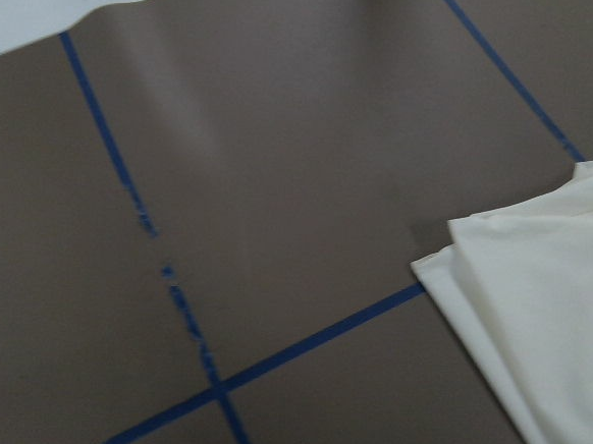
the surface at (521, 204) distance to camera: 44 centimetres
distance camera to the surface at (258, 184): 42 centimetres
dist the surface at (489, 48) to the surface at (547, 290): 26 centimetres
